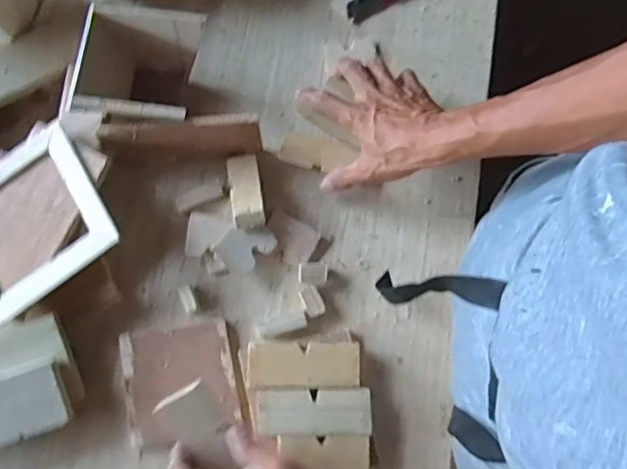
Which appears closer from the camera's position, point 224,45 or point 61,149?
point 61,149

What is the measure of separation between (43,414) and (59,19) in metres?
0.423

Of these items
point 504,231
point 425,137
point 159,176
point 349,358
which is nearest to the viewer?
point 504,231

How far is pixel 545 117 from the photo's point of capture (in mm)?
426

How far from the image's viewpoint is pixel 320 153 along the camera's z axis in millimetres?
591

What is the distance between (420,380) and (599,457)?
0.326 m

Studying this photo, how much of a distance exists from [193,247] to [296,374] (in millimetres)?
167

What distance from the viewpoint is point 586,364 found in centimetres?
27.8

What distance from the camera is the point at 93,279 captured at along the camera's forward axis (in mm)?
558

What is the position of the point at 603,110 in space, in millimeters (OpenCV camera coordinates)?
(204, -88, 397)

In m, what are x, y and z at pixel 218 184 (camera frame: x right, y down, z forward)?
(-0.100, -0.052, 0.586)

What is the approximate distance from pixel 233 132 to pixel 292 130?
2.85 inches

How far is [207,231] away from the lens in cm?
57.2

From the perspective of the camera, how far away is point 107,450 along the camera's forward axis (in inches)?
21.94

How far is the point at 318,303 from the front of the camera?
569 millimetres

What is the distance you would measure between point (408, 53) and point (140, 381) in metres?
0.459

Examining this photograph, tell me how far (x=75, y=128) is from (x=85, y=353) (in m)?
0.229

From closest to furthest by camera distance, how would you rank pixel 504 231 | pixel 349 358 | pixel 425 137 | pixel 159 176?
pixel 504 231, pixel 425 137, pixel 349 358, pixel 159 176

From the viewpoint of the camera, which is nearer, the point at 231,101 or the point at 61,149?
the point at 61,149

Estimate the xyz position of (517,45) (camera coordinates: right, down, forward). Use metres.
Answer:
(0.690, -0.639, 1.898)

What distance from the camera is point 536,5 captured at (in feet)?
6.073

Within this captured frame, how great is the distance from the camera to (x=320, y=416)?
536 mm

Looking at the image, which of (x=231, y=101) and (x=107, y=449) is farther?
(x=231, y=101)
